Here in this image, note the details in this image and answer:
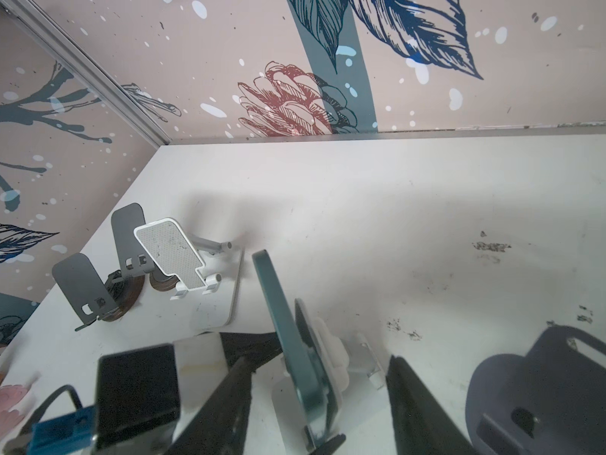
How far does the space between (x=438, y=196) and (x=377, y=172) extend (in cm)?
8.9

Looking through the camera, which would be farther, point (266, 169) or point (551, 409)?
point (266, 169)

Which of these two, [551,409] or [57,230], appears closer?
[551,409]

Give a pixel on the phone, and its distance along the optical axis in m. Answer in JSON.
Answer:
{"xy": [293, 346], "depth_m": 0.100}

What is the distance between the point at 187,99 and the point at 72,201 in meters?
0.363

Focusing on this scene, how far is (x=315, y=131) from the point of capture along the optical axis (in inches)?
19.13

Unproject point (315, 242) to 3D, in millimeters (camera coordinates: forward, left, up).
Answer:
(342, -18, -18)

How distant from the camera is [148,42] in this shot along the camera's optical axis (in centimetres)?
49.3

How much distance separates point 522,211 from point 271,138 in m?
0.444

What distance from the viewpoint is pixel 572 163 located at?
24.5cm

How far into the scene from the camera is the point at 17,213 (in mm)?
580

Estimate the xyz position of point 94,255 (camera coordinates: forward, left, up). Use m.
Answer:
(0.580, 0.445, -0.056)

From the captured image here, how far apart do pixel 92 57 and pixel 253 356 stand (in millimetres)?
755

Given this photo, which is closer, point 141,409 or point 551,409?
point 141,409

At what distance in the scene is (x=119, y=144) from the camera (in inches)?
27.59

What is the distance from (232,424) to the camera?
7.8 cm

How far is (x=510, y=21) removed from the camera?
9.67 inches

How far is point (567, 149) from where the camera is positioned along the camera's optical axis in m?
0.254

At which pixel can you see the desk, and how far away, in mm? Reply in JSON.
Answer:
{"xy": [430, 216], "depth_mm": 287}
